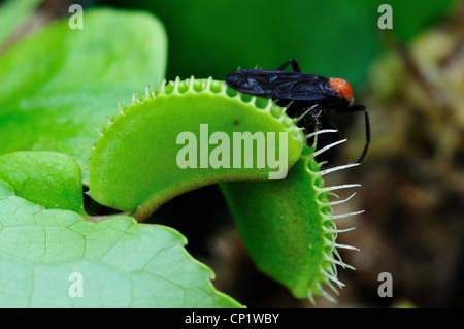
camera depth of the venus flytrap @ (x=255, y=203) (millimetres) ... 67
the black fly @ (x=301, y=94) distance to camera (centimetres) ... 7
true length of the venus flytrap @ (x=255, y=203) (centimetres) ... 2
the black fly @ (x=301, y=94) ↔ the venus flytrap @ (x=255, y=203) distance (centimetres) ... 1
